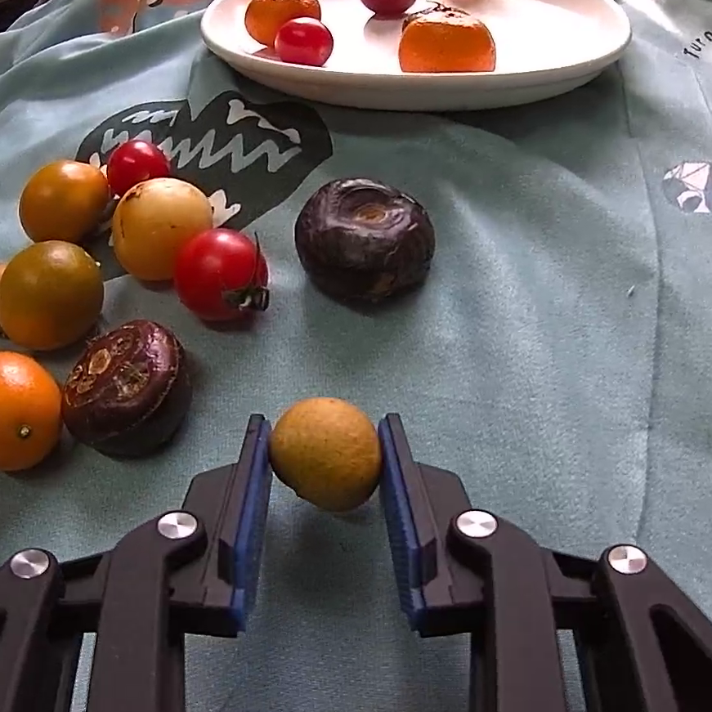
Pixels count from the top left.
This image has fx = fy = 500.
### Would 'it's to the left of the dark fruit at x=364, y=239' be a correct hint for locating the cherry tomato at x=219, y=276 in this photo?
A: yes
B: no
A

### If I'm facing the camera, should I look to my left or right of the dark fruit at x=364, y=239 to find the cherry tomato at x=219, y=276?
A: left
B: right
B

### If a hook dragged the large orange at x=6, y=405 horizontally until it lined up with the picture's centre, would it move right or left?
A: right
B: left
A

